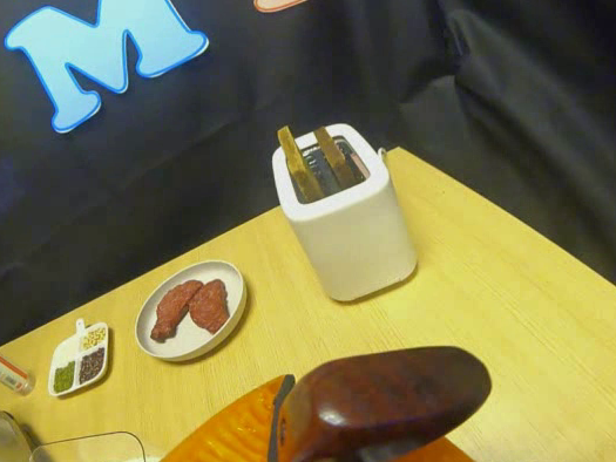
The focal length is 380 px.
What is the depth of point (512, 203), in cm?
83.2
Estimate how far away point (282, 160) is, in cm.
46.9
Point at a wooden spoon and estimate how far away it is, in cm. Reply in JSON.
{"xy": [377, 409], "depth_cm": 5.7}
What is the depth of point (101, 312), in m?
0.65
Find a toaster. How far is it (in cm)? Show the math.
Location: (345, 216)
Endpoints: (293, 230), (395, 192)
Size in pixels = √((395 - 293)² + (230 - 192)²) = 109 px
True size ≈ 10.8 cm
Distance = focal length × true size / size in pixels = 380 × 10.8 / 109 = 37.7 cm
